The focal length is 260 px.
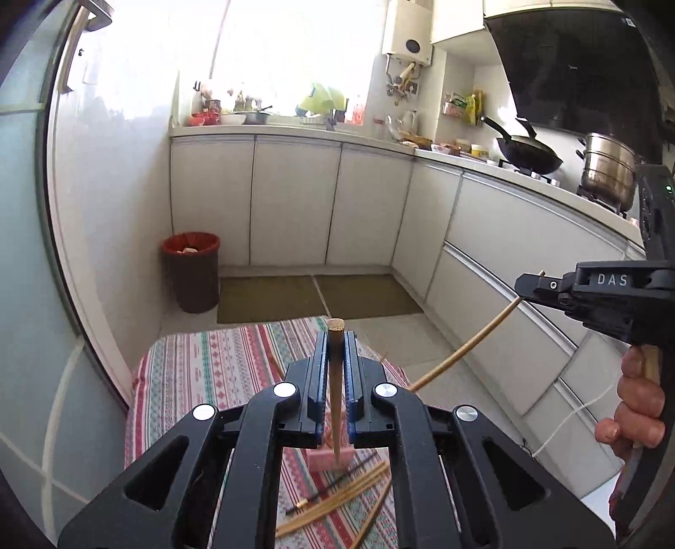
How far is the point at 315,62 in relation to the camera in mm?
1335

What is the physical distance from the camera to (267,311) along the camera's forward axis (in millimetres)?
1159

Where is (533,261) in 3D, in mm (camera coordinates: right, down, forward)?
(619, -49, 655)

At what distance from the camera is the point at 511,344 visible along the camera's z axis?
0.732 metres

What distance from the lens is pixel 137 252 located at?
2.305 feet

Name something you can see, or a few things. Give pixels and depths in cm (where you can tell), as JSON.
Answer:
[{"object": "table", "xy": [203, 372], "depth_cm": 49.7}, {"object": "utensil basket", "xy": [327, 460], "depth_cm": 32.3}, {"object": "wok", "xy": [527, 156], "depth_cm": 77.4}, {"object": "bin", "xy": [192, 276], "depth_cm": 95.4}, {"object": "cabinets", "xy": [295, 202], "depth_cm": 121.6}, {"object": "loose chopsticks", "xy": [338, 503]}]

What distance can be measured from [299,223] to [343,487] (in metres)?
1.146

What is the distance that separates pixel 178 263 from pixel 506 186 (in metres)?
1.264

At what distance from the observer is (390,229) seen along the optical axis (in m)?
1.439

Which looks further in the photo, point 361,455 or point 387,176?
point 387,176

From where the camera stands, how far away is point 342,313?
4.016ft

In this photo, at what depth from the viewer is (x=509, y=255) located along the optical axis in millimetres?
750

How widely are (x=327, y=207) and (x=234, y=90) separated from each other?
3.477ft

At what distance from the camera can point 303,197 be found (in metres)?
1.214

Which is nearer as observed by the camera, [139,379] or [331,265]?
[139,379]

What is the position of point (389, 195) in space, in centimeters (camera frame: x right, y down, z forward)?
(27.5, -43.1, 132.7)

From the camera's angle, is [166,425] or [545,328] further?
[545,328]

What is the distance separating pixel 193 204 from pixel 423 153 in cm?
114.5
